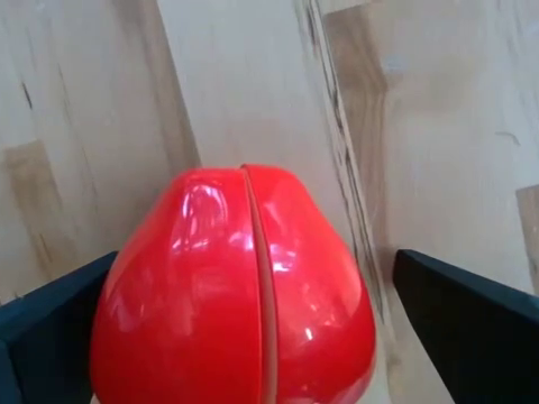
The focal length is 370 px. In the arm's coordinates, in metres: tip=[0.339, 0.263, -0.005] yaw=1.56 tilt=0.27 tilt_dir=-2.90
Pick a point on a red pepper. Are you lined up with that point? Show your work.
Red pepper: at (237, 293)
Going straight down, the gripper lands at: (264, 265)
Offset right in the image ≈ -0.006 m
Offset up in the image ≈ 0.005 m, after correcting for the viewing angle (in raw pixels, the point is below the landing spot)
Image right, in the arm's axes = (cos(yaw), sin(yaw)) = (cos(1.56), sin(1.56)) = (0.011, 1.000)
Image up, in the arm's axes = (-sin(yaw), cos(yaw)) = (-1.000, 0.011)
Move = offset right × image right + offset up × image up = -0.006 × (0.011, 1.000) + 0.005 × (-1.000, 0.011) = (-0.005, -0.006) m
New position = tip + move = (0.339, 0.263) + (-0.005, -0.006) = (0.334, 0.257) m
Distance to move = √((-0.005)² + (-0.006)²) = 0.008 m
Lined up (within 0.02 m)? 0.008 < 0.02, so yes
